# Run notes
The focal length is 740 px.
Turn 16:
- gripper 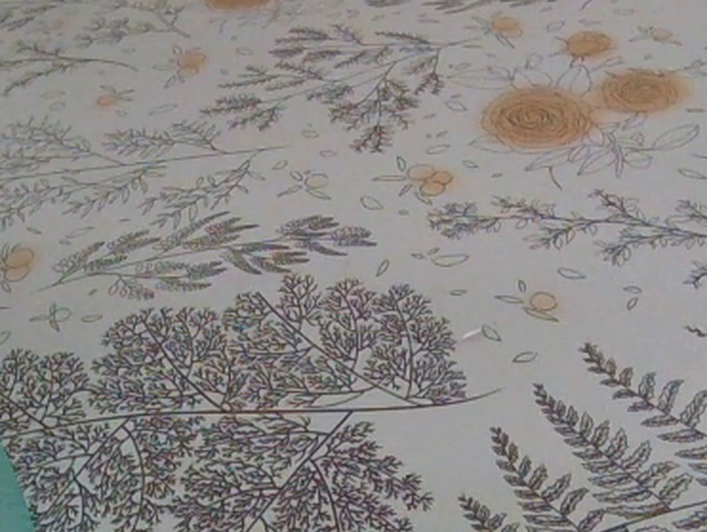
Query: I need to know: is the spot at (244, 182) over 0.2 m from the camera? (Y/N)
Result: Y
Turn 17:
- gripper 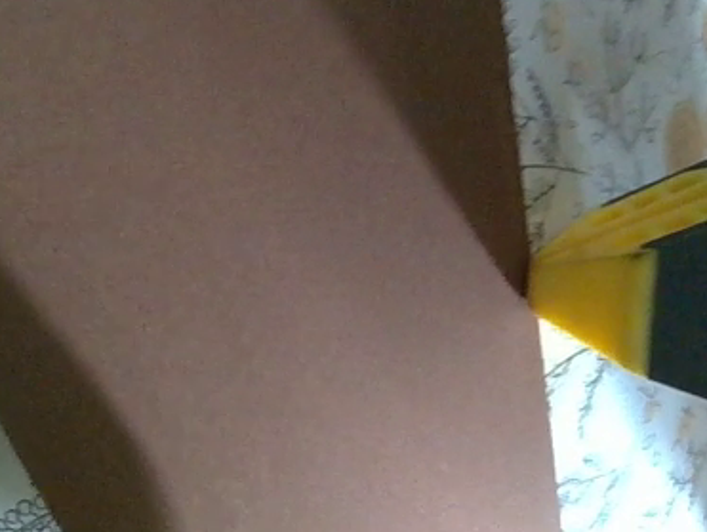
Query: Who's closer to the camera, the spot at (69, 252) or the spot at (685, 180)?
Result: The nearer one is the spot at (69, 252).
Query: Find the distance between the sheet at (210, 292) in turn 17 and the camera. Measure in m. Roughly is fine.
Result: The camera is 0.14 m from the sheet at (210, 292) in turn 17.
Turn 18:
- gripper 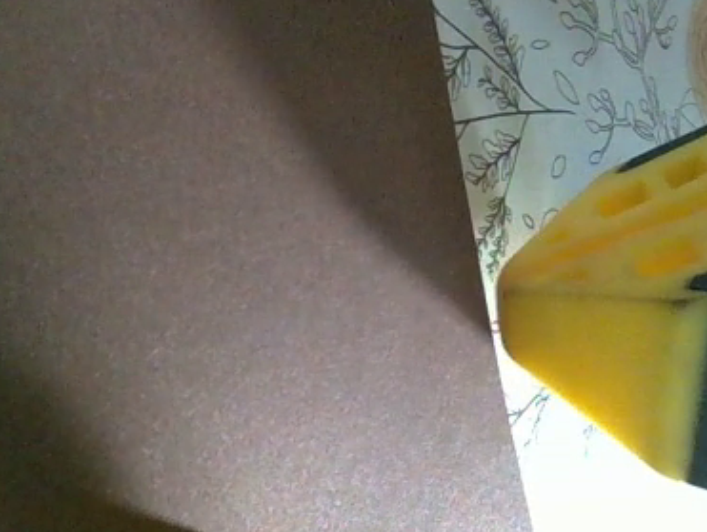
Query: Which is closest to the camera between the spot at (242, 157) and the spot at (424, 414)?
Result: The spot at (242, 157), it seems.
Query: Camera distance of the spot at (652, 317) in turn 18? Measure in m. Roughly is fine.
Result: The camera is 0.11 m from the spot at (652, 317) in turn 18.
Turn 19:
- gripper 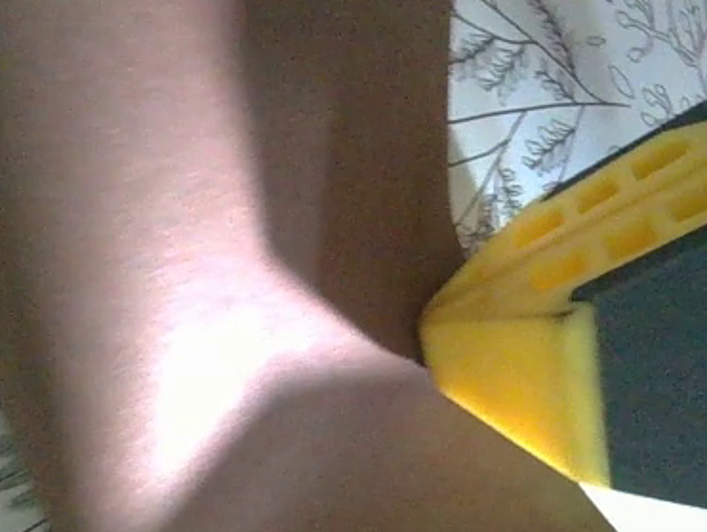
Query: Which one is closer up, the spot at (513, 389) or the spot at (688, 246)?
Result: The spot at (688, 246) is nearer.
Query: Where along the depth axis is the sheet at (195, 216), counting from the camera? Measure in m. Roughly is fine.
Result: Depth: 0.11 m.
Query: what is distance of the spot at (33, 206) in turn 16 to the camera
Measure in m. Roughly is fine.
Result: 0.28 m, roughly.
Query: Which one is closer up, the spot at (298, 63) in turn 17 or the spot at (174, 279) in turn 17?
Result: The spot at (174, 279) in turn 17 is closer to the camera.
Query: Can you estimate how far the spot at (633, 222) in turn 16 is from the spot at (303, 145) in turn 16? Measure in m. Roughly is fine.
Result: About 0.12 m, straight-line.
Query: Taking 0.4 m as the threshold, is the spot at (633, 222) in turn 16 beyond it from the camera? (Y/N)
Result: N
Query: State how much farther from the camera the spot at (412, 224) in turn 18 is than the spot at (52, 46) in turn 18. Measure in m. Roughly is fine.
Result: The gap is 0.04 m.
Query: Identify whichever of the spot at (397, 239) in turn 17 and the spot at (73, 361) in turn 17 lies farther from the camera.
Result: The spot at (397, 239) in turn 17 lies farther out.
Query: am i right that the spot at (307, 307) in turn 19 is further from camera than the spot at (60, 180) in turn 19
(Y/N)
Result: Y
